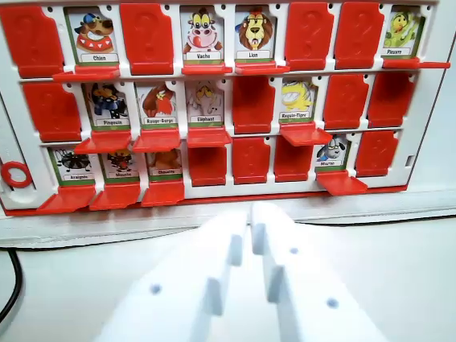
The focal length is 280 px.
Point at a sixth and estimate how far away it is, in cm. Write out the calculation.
Pixel: (292, 159)
Opposite edges: (275, 158), (310, 161)
Span in pixels = √((310 − 275)² + (161 − 158)²) = 35 px
Physical span ≈ 2.8 cm
Depth = focal length × physical span ÷ span in pixels = 280 × 2.8 ÷ 35 = 22.4 cm
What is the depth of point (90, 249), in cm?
22.6
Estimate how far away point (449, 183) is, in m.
0.241
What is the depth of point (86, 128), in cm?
18.6
